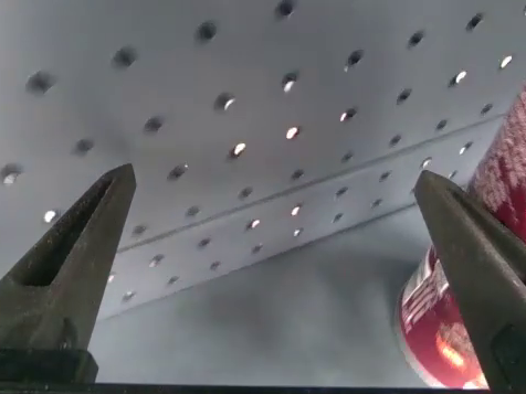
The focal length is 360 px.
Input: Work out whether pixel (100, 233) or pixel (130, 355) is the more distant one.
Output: Pixel (130, 355)
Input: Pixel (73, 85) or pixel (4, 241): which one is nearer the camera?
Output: Pixel (73, 85)
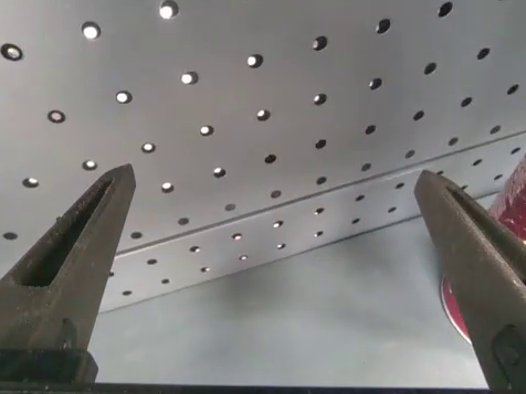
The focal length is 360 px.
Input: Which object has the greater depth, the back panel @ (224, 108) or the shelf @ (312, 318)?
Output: The shelf
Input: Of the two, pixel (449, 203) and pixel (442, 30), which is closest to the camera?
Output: Pixel (449, 203)
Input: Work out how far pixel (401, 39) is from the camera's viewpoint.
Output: 14.1 centimeters
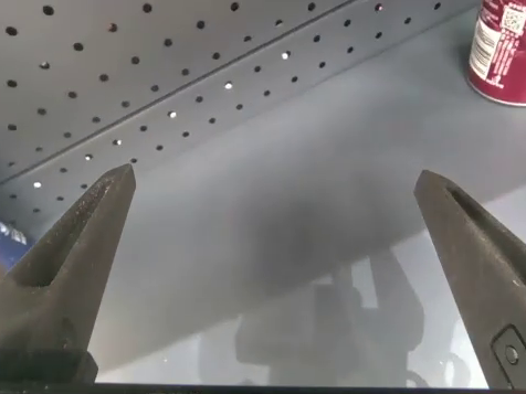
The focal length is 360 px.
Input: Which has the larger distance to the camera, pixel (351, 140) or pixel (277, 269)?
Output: Pixel (351, 140)
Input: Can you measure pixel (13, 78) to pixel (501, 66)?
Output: 30.1 centimeters
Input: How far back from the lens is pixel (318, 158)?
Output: 26.5 centimeters
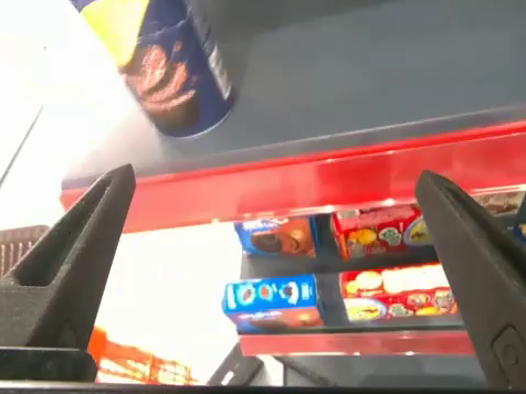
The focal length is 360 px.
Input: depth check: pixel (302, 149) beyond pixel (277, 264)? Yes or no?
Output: No
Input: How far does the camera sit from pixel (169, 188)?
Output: 23.5 centimeters
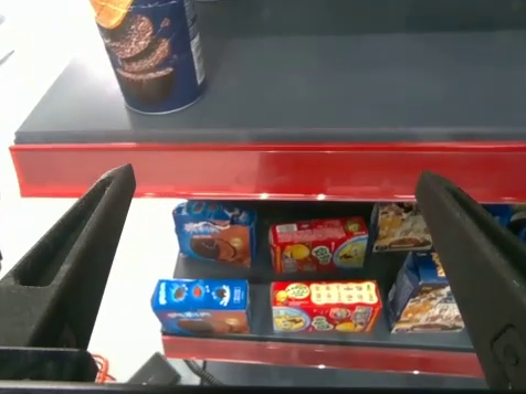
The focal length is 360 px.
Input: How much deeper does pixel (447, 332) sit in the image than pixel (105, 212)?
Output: 42.3 centimeters
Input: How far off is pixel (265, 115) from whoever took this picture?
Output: 24.9 centimeters
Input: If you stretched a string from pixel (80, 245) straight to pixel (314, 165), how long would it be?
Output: 17.4 centimeters
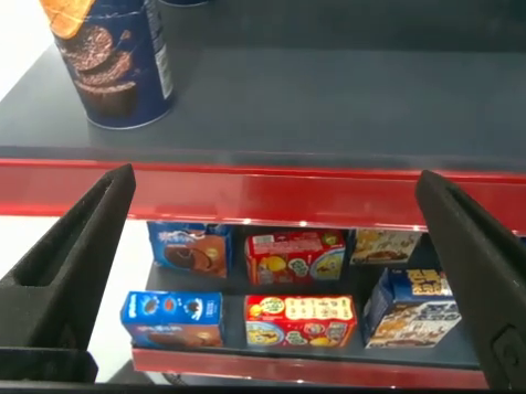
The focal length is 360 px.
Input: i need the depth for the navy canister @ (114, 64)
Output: 20.7 centimeters
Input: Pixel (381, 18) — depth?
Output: 35.2 centimeters
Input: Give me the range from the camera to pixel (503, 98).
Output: 26.9 centimeters
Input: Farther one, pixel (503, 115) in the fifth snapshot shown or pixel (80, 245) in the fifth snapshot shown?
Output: Pixel (503, 115) in the fifth snapshot shown
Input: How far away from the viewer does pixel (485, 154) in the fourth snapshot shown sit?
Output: 19.9 centimeters
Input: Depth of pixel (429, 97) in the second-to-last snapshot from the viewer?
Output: 25.8 centimeters
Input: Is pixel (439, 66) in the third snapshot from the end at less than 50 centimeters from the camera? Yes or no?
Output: Yes
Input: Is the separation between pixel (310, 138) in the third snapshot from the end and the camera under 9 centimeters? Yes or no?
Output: No
